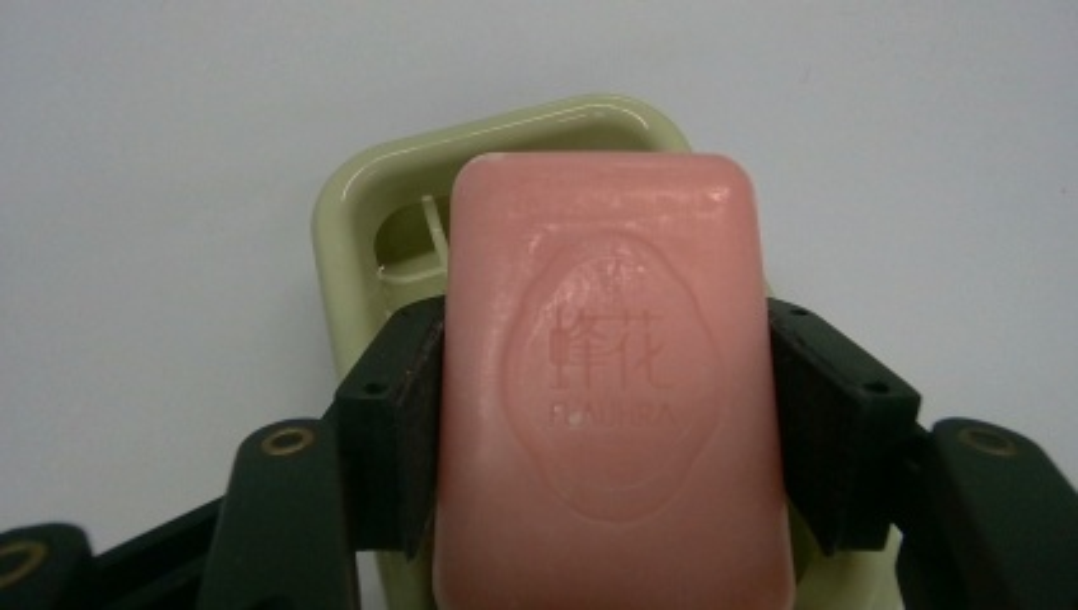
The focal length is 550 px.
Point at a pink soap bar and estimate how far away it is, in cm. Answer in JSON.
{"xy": [611, 501], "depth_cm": 6.9}
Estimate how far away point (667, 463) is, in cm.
7.1
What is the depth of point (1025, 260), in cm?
15.2
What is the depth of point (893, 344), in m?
0.14
